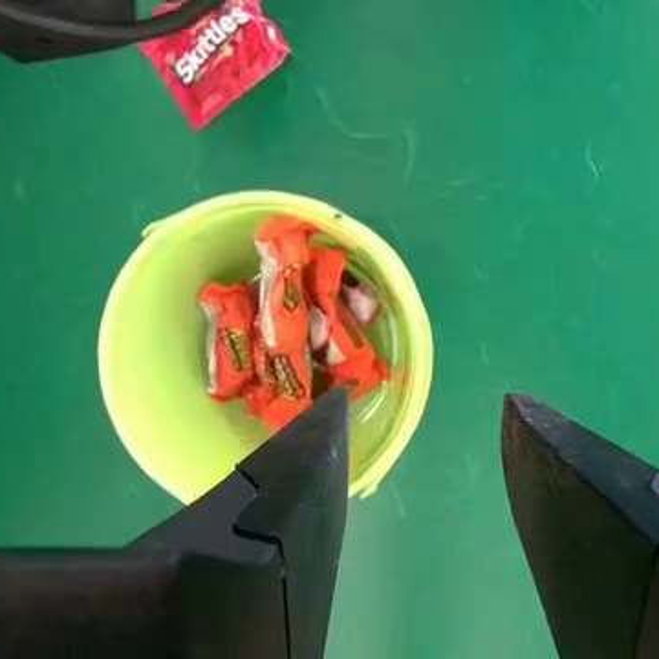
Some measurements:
Query: What is the full left/right, up/down, forward/back move of the jaws toward the lime-green bowl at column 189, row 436? Answer in a sentence.
Result: That's 11.0 cm left, 10.4 cm down and 17.0 cm forward.
Query: What is the full left/right, up/down, forward/back move of the jaws toward the red candy packet at column 216, row 55? Answer in a sentence.
Result: That's 11.5 cm left, 8.5 cm up and 31.2 cm forward.
